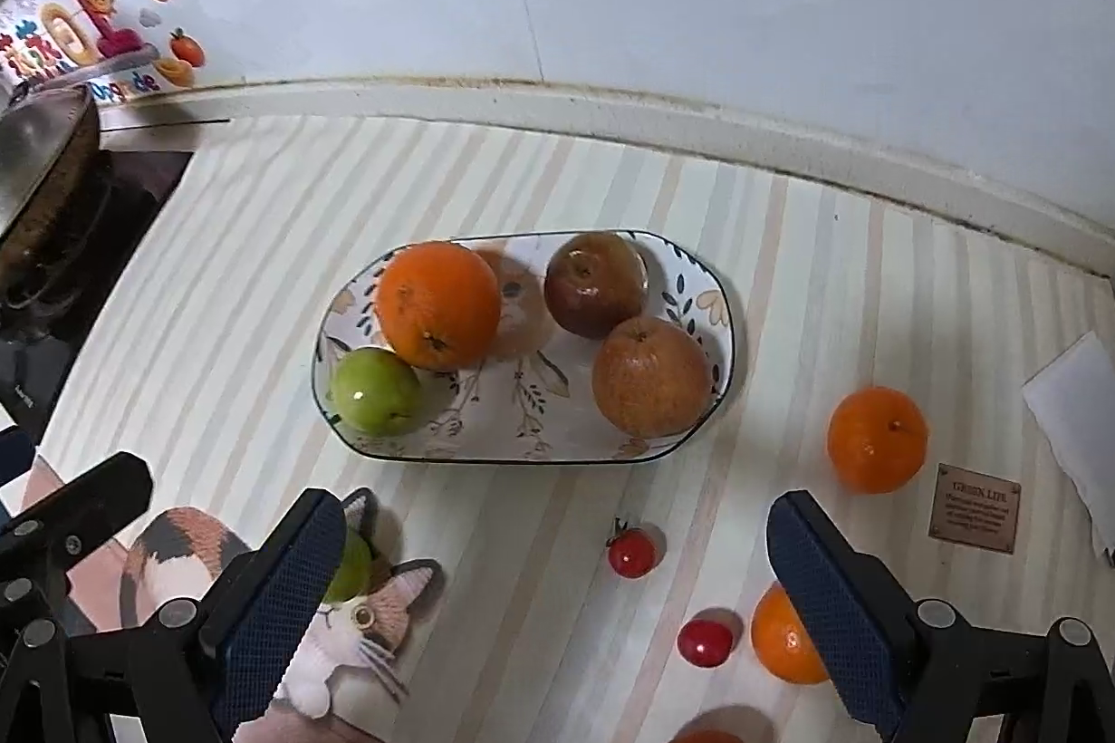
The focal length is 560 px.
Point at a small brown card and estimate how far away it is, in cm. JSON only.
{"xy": [975, 507], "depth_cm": 27.7}
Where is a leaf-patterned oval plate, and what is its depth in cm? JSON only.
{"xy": [704, 284], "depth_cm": 35.0}
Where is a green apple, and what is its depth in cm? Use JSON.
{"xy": [375, 392], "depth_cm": 32.0}
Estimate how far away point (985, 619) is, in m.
0.244
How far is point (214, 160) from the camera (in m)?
0.548
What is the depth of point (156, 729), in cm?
4.3
